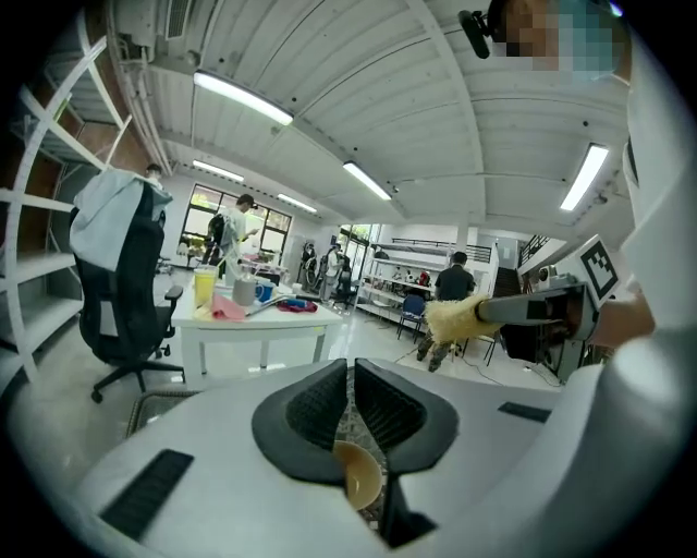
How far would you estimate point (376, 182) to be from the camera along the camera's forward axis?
2552mm

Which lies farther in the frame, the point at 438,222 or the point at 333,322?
the point at 438,222

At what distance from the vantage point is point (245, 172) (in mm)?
3071

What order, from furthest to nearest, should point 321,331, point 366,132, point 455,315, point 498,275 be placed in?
point 498,275
point 366,132
point 321,331
point 455,315

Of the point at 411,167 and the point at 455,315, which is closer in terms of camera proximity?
the point at 455,315

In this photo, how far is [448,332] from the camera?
0.569 feet

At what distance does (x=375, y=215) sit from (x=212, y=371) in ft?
16.132

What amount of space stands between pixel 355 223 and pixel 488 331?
5017 millimetres

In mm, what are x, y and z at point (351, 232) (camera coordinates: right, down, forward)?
(70, -1374, 4866)

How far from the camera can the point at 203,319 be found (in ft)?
1.135

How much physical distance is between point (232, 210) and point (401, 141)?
2.403 metres

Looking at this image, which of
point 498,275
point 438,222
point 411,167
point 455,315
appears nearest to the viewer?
point 455,315

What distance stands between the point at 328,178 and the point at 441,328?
387.8 cm

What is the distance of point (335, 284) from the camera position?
4.122 m

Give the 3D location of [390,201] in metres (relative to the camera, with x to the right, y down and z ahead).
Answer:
(0.951, -1.763, 3.496)

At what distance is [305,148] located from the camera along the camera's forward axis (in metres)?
2.370

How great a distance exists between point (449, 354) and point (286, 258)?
479.1 centimetres

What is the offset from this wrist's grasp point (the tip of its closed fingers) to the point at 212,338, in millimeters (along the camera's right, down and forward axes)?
(-391, 117, 259)

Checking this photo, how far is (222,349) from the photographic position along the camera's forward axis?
1.262 metres

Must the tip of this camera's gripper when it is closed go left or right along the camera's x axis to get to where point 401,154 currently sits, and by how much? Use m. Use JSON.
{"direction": "right", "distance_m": 0.789}

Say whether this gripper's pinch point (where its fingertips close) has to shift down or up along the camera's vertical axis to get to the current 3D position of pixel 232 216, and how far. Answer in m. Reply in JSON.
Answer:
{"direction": "up", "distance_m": 0.792}

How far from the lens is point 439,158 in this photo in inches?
75.13

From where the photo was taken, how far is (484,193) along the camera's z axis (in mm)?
2015

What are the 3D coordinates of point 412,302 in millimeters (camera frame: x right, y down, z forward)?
(1202, 467, 2981)

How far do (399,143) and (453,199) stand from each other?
1728 millimetres

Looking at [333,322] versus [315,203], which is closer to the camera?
[333,322]

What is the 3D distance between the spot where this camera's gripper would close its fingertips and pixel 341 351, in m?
2.069
